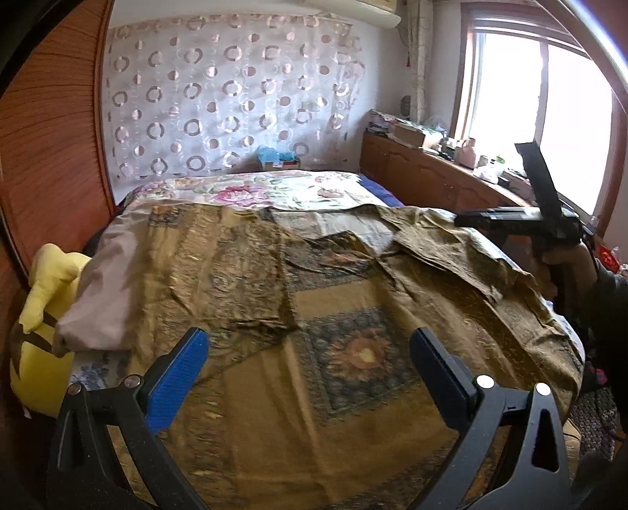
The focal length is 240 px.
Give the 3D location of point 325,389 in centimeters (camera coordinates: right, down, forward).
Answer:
(1.3, 9.2, 16.2)

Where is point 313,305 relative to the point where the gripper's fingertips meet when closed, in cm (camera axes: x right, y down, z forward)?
(0.6, 0.4, 9.7)

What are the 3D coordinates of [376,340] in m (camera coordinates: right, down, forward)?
(0.060, 0.067, 0.202)

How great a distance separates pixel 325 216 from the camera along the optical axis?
14.84 inches

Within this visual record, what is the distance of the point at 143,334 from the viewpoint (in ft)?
0.494

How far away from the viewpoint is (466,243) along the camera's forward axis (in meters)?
0.345

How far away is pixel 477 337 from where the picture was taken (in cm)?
20.4

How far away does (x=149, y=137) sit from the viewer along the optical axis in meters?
1.410

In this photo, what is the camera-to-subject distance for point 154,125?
4.486ft

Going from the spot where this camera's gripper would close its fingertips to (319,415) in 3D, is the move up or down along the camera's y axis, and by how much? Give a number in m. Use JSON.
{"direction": "down", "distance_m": 0.069}

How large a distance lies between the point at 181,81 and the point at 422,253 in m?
1.970

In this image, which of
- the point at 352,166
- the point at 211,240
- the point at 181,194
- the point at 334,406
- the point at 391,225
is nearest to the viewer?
the point at 334,406

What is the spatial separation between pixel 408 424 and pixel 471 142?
1.885m

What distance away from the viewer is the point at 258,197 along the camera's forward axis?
3.409 feet

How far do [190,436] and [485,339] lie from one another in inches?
11.03

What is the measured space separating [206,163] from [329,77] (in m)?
1.257

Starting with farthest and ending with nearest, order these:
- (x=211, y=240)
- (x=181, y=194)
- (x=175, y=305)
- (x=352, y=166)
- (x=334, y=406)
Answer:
1. (x=352, y=166)
2. (x=181, y=194)
3. (x=211, y=240)
4. (x=175, y=305)
5. (x=334, y=406)

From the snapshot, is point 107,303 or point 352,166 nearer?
point 107,303

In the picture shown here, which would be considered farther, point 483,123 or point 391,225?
point 483,123

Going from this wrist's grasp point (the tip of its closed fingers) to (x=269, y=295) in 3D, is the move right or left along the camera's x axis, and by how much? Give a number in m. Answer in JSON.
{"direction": "left", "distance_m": 0.037}

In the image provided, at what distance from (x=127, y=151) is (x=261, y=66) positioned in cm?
125.2

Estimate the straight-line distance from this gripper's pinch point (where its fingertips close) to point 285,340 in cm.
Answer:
7.1

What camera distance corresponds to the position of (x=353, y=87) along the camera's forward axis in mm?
1691

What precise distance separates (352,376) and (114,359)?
0.667ft

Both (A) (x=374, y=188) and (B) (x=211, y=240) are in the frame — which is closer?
(B) (x=211, y=240)

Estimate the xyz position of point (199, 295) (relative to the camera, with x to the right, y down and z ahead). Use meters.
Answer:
(-0.097, 0.028, 0.202)

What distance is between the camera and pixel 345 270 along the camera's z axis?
272 mm
